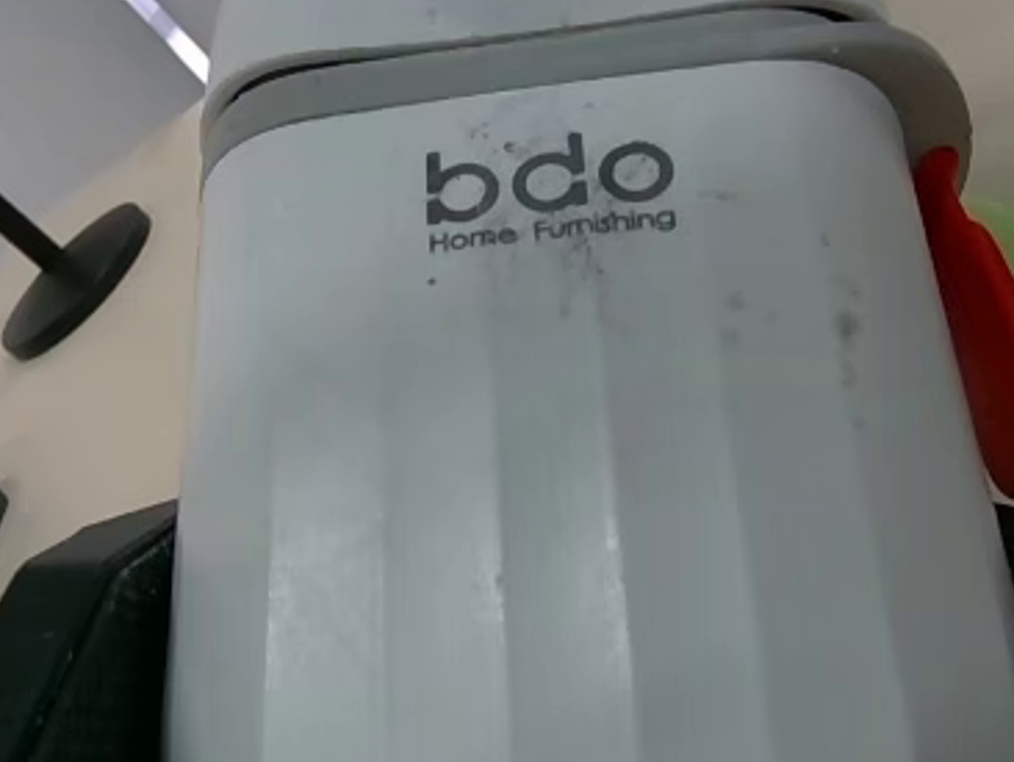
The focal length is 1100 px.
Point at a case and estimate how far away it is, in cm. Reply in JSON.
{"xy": [594, 610], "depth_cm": 6.6}
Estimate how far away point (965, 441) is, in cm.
7.8
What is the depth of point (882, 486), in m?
0.07
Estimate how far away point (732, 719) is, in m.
0.06
